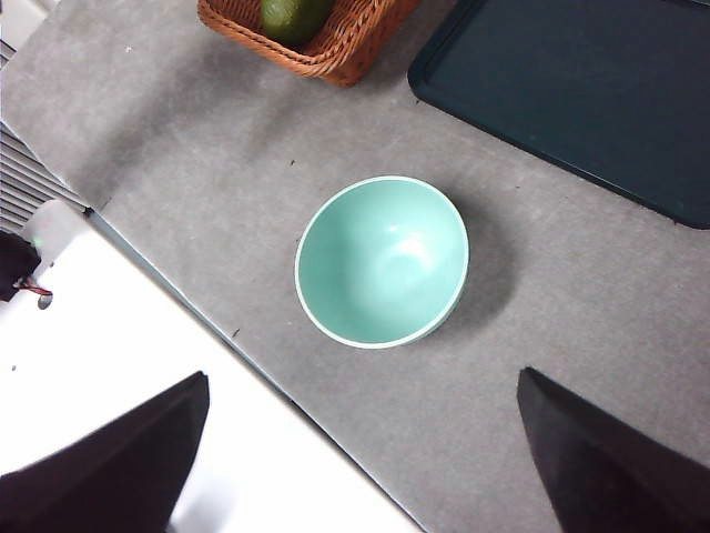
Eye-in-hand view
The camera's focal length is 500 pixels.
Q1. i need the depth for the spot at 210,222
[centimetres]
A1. approx. 46.7 centimetres

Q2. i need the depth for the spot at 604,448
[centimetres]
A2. approx. 8.5 centimetres

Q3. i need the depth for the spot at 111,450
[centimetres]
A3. approx. 8.4 centimetres

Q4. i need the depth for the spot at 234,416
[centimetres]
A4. approx. 39.3 centimetres

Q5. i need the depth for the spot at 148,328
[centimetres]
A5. approx. 45.2 centimetres

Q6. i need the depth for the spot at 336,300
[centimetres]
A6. approx. 36.4 centimetres

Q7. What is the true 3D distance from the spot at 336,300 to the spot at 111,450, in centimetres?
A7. approx. 28.1 centimetres

